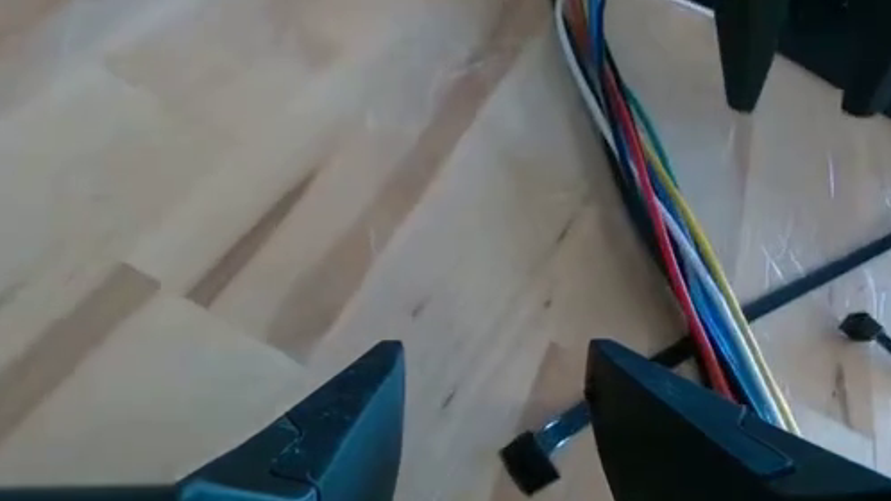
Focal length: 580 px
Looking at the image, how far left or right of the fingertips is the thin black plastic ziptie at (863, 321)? 107 millimetres to the right
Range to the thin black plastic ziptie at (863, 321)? 163 millimetres
